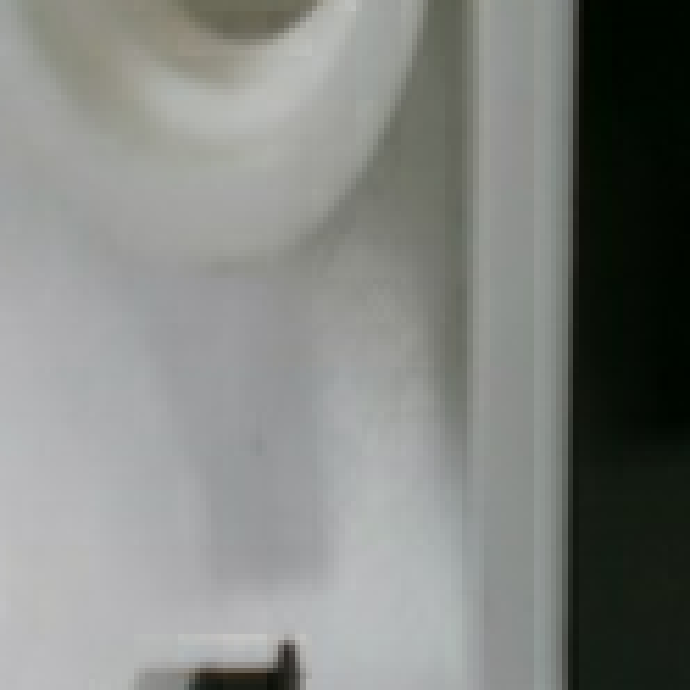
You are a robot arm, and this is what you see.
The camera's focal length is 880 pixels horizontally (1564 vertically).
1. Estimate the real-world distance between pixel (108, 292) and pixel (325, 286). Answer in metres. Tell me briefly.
About 0.023 m, straight-line.
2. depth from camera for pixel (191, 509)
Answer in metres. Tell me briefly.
0.102 m or so.
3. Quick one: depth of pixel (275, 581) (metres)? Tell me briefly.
The camera is 0.103 m from pixel (275, 581).
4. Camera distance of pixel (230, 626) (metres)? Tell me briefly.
Close to 0.105 m.
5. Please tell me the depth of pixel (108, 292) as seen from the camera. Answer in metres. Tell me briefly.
Roughly 0.096 m from the viewpoint.
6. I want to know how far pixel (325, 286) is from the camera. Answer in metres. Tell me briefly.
Its depth is about 0.095 m.
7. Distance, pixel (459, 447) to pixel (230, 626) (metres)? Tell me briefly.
Around 0.029 m.
